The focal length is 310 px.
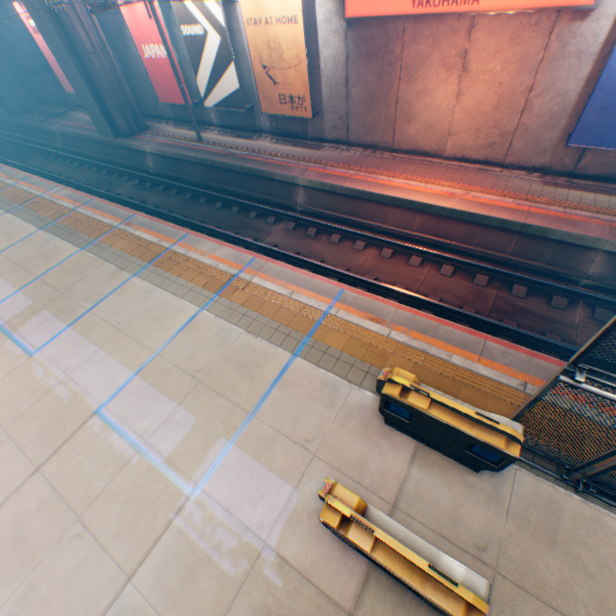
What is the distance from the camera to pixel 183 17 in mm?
12547

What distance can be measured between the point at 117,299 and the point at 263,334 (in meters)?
4.69

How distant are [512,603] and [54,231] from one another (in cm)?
1626

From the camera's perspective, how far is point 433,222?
10539mm

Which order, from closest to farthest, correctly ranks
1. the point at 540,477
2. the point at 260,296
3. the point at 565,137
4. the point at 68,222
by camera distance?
the point at 540,477
the point at 260,296
the point at 565,137
the point at 68,222

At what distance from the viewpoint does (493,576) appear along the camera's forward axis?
4.31 meters

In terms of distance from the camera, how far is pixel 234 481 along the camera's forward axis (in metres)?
5.47

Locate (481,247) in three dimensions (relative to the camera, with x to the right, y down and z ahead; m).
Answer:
(5.65, -1.96, 10.02)

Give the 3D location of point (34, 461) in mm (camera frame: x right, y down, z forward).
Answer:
(-5449, 3055, 6129)

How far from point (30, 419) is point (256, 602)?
609 cm

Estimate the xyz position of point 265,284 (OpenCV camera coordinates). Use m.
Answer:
(-1.20, -0.66, 8.64)

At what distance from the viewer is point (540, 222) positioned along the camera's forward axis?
29.4 feet

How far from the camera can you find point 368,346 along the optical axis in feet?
22.8

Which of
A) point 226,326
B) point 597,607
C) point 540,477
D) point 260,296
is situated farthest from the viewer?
point 260,296

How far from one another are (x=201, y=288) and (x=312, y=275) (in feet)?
10.5

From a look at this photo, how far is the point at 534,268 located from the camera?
9.45 m

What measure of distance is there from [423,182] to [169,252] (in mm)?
9109

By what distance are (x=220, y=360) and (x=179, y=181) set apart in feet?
43.3

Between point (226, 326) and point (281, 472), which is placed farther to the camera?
point (226, 326)

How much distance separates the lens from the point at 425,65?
9961 millimetres

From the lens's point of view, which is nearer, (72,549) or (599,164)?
(72,549)

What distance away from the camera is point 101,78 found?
15.5 meters
